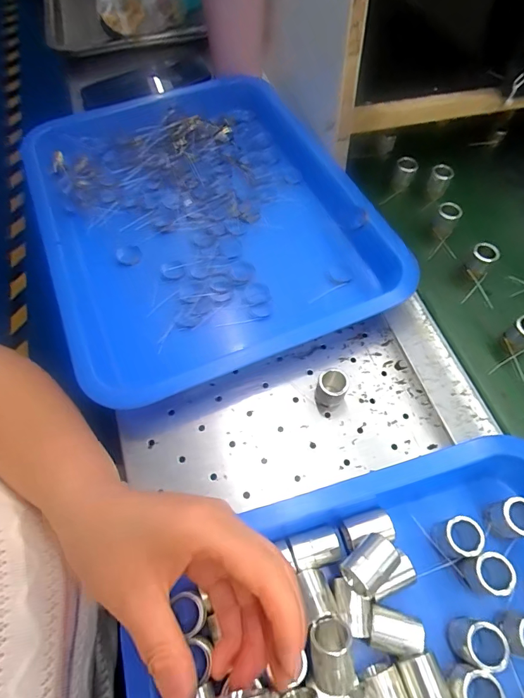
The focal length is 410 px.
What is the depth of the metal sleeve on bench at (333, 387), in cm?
31.9
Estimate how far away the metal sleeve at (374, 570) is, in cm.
24.8
